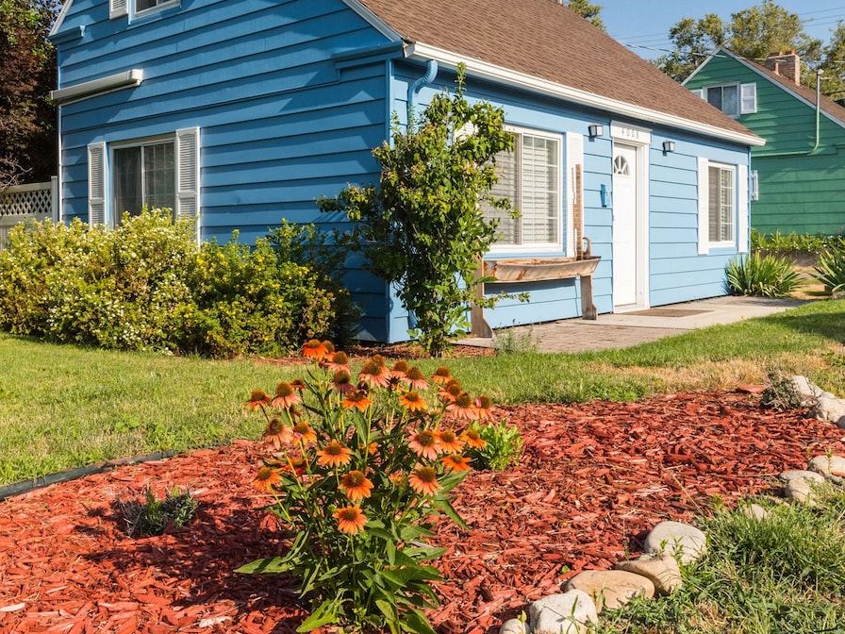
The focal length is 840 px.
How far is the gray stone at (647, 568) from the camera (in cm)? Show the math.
Edges: (618, 562), (671, 592)
Physical size: about 19.1 cm
Size in the image = sqrt((671 - 618)^2 + (592 - 562)^2) = 61 px
Depth = focal length * physical size / size in the image = 840 * 19.1 / 61 = 263.0 cm
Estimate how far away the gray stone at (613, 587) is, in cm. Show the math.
Edges: (561, 589), (655, 589)
Physical size: about 28.6 cm
Size in the image = 655 - 561 = 94 px
Depth = focal length * physical size / size in the image = 840 * 28.6 / 94 = 255.6 cm
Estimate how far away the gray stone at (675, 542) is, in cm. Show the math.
Edges: (648, 533), (706, 550)
Physical size: about 20.5 cm
Size in the image = sqrt((706 - 648)^2 + (550 - 533)^2) = 60 px
Depth = focal length * physical size / size in the image = 840 * 20.5 / 60 = 287.0 cm
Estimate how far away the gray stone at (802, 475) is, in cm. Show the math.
Edges: (779, 475), (825, 479)
Physical size: about 19.3 cm
Size in the image = sqrt((825 - 779)^2 + (479 - 475)^2) = 46 px
Depth = focal length * physical size / size in the image = 840 * 19.3 / 46 = 352.4 cm
